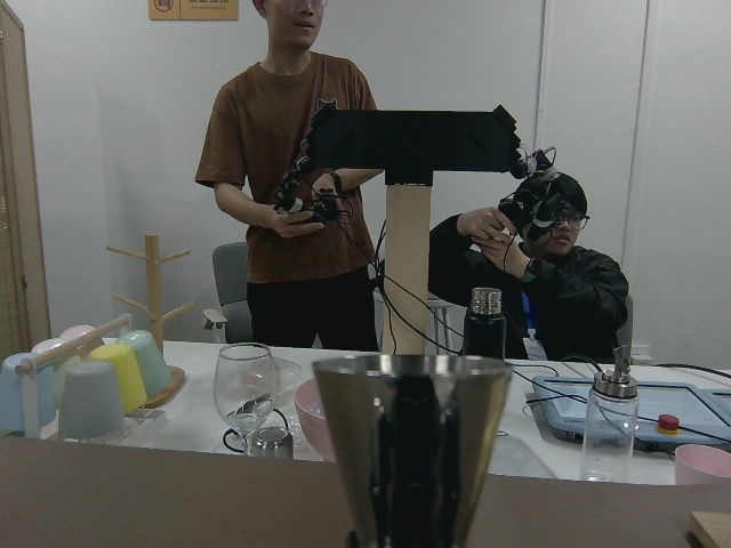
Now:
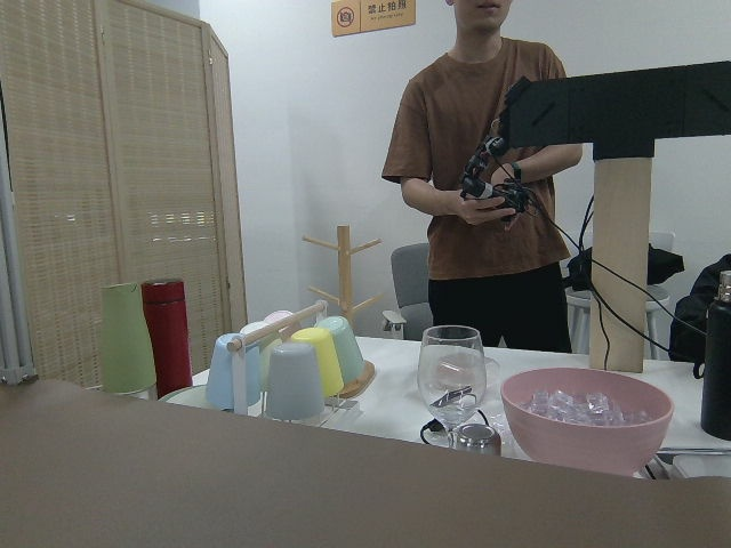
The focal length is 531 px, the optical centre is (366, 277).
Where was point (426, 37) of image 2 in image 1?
[249, 35]
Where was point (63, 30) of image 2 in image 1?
out of view
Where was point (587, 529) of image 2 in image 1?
[339, 514]
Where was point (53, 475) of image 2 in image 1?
out of view
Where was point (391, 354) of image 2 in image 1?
[204, 359]
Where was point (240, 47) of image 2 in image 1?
[40, 17]
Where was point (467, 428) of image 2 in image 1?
[263, 432]
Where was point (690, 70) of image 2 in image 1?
[460, 116]
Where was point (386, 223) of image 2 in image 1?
[207, 218]
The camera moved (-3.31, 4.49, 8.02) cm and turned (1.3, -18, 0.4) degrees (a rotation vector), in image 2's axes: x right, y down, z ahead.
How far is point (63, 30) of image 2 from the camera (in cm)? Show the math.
In image 1: out of view, so can't triangulate
Depth ≈ 131.1 cm
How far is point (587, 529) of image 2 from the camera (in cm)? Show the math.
In image 1: (339, 514)
Lens distortion: small
With the camera's turn undone = (339, 514) rotated by (-1.3, 18, -0.4) degrees = (512, 537)
Disparity in x = 512 − 587 = -75 px
Pixels from centre = 512 − 366 = 146 px
Depth = (focal length × move right − pixels from centre × move ahead) / disparity = (531 × (-3.31) − 146 × 8.02) / (-75) = (-1757.61 − 1170.92) / (-75) = -2928.53 / (-75) = 39.0 cm
